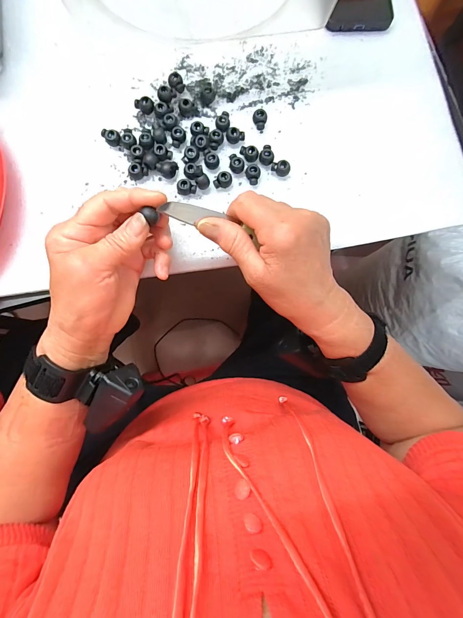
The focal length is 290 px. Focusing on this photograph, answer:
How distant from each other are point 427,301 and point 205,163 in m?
0.470

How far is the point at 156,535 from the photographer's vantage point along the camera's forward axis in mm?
193

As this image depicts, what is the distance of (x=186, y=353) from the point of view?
104.0 cm

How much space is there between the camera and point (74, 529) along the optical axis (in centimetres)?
21.2

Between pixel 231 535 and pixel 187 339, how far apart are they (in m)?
0.854

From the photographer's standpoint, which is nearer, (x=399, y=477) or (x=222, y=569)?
(x=222, y=569)

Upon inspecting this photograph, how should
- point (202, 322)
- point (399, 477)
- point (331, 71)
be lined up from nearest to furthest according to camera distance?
point (399, 477) → point (331, 71) → point (202, 322)

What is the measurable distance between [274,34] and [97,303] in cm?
35.1

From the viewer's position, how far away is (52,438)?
0.859 ft

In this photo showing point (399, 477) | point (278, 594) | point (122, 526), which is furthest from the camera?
point (399, 477)

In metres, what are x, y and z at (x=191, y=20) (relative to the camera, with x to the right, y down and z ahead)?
(-0.044, -0.319, 0.324)

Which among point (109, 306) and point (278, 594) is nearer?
point (278, 594)

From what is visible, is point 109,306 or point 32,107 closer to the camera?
point 109,306

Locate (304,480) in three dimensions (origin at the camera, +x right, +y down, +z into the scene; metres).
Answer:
(0.055, 0.128, 0.218)

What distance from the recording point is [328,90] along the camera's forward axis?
0.323 m

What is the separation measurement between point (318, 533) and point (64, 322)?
23.4cm

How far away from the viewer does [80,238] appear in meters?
0.224

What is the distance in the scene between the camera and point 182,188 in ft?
0.954

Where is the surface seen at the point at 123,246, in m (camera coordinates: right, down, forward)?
(-0.085, -0.049, 0.230)

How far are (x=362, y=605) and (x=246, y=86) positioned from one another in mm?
435

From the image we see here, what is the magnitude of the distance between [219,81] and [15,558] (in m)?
0.478

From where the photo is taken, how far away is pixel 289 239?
21.2 cm

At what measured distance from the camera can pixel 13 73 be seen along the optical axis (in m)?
0.310
